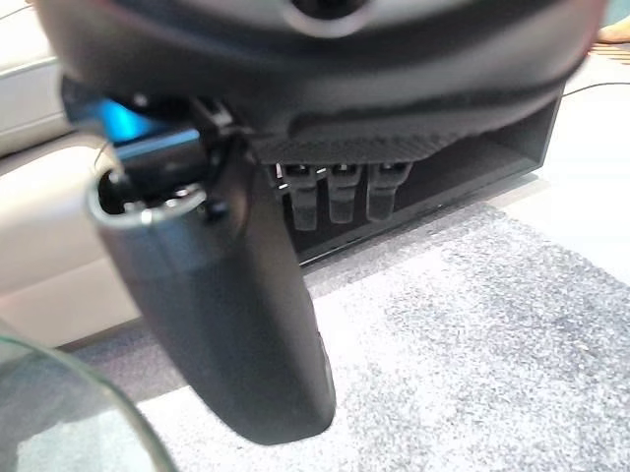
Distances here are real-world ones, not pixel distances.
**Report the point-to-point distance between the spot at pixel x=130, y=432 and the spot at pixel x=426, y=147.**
approx. 5.4 inches

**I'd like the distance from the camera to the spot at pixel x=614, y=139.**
approx. 25.6 inches

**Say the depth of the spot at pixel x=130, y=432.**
approx. 4.3 inches

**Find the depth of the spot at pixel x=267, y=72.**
approx. 2.0 inches

